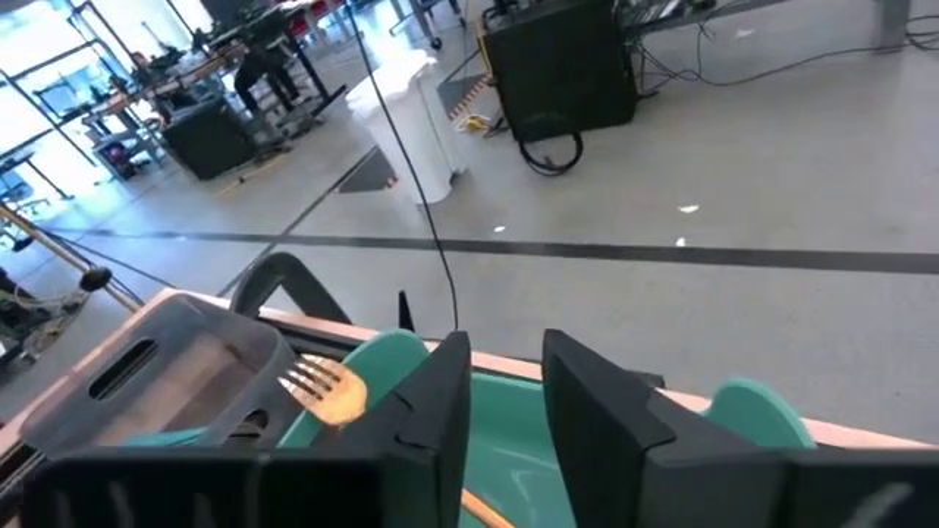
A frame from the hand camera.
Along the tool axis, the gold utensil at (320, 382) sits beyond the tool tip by 4.5 in.
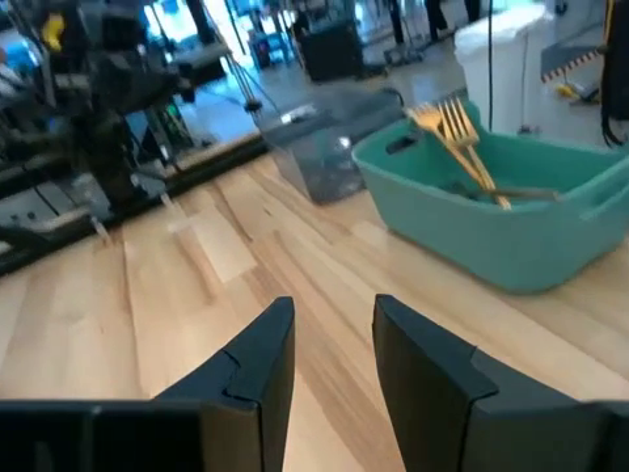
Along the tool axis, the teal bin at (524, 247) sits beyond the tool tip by 5.7 in.
